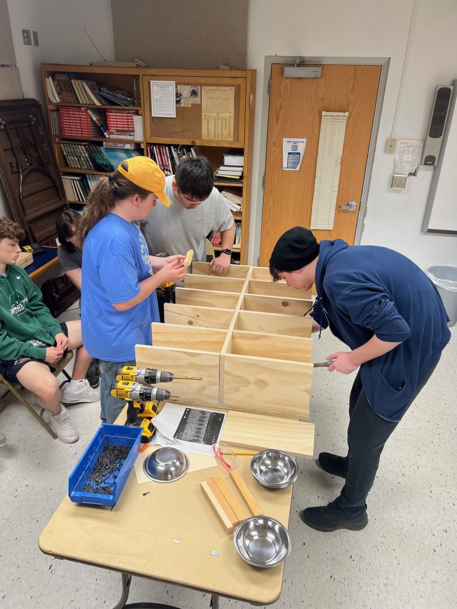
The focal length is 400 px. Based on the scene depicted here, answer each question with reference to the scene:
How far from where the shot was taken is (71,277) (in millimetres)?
2977

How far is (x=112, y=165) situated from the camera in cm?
405

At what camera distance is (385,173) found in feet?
12.6

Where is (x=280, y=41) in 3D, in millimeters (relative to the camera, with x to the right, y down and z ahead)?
(461, -2325, 3568)

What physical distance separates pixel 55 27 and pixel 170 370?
3894 millimetres

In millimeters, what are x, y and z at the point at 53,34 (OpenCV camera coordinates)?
(-1682, -2595, 3869)

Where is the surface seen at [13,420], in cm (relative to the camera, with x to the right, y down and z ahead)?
(-144, 78, 271)

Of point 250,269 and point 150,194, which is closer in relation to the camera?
point 150,194

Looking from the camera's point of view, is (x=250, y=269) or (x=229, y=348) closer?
(x=229, y=348)

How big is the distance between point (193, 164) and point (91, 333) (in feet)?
3.19

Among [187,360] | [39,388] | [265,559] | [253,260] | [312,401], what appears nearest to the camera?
[265,559]

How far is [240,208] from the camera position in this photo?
393 cm

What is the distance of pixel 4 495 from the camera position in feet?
7.15

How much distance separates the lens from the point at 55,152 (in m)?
4.05

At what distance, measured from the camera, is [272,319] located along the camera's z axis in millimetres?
1954

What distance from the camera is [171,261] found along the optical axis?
1917 millimetres

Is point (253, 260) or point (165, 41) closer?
point (165, 41)

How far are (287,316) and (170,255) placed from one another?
862 mm

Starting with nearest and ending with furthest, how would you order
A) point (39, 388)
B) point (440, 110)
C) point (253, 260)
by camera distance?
point (39, 388)
point (440, 110)
point (253, 260)

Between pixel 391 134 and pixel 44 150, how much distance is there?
3.27 m

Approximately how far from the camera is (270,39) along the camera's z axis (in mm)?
3572

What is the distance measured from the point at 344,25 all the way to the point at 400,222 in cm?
182

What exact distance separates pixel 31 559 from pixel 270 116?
3785 millimetres
